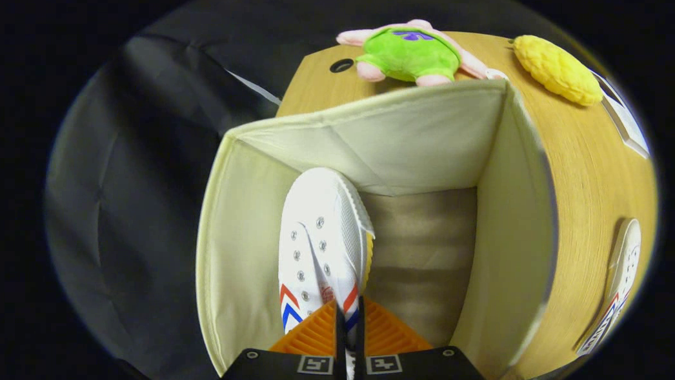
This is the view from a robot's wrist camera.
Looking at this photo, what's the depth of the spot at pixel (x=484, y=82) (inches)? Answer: Around 2.8 inches
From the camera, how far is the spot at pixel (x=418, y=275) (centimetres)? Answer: Around 23.7 centimetres
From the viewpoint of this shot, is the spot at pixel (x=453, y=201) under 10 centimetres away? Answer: No
